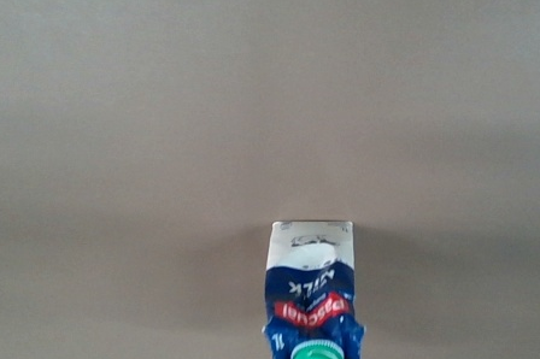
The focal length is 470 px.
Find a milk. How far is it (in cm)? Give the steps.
Position in the image: (312, 334)
Endpoints: (263, 332), (364, 331)
Span in the image = sqrt((364 - 263)^2 + (332 - 331)^2) = 101 px
Actual span: about 5.7 cm
Distance = focal length * actual span / span in the image = 470 * 5.7 / 101 = 26.5 cm
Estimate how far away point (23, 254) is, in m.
0.47
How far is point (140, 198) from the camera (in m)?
0.44
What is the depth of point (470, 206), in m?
0.42
